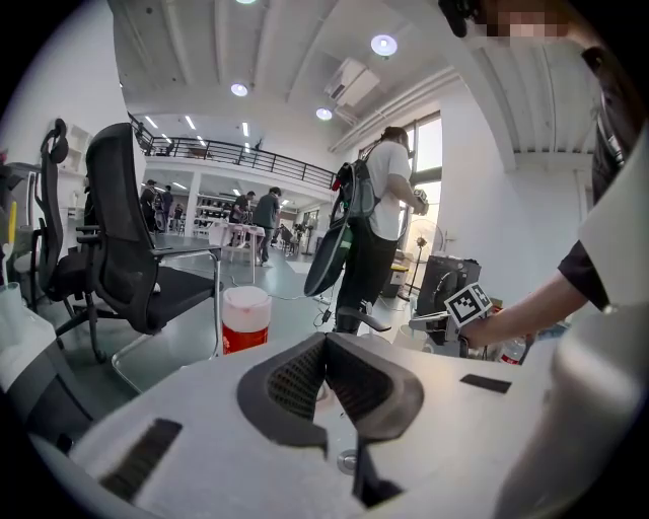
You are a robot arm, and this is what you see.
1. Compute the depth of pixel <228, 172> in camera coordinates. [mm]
4470mm
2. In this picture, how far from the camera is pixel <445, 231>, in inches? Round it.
89in
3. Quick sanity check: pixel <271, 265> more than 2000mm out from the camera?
yes
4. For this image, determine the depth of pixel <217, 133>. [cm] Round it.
392cm
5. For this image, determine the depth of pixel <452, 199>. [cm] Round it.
213cm
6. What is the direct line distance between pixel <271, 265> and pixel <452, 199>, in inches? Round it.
143in
